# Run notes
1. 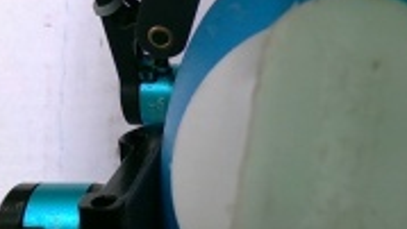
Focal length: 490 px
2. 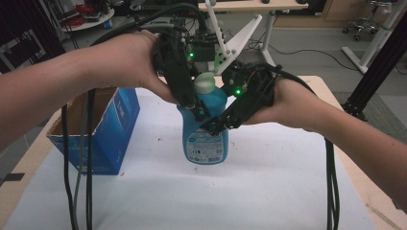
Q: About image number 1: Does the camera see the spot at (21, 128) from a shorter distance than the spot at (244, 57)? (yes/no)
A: no
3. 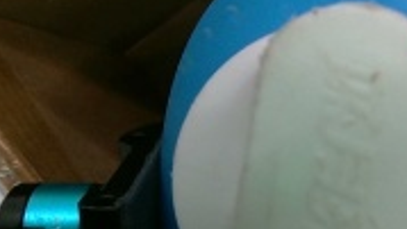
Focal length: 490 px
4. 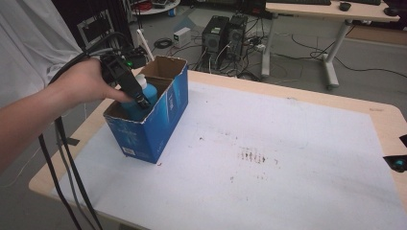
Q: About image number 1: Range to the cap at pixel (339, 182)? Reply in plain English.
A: The distance from the camera to the cap at pixel (339, 182) is 6.1 centimetres.
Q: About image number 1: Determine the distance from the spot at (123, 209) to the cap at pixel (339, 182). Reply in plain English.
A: Between the spot at (123, 209) and the cap at pixel (339, 182), the distance is 3.4 centimetres.
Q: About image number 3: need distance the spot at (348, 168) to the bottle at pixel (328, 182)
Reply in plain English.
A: Measured point to point, the spot at (348, 168) and the bottle at pixel (328, 182) are 0.3 centimetres apart.
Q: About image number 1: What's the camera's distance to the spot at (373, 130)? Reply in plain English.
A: From the lens, the spot at (373, 130) is about 6.1 centimetres away.
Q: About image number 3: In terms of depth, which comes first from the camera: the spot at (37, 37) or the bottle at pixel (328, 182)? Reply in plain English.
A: Weighing the spot at (37, 37) against the bottle at pixel (328, 182) for camera distance, the nearer is the bottle at pixel (328, 182).
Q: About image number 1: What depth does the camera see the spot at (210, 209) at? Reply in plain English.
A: The distance from the camera to the spot at (210, 209) is 6.8 centimetres.
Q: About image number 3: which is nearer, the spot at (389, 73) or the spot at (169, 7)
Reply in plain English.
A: Of the spot at (389, 73) and the spot at (169, 7), nearest the camera position is the spot at (389, 73).
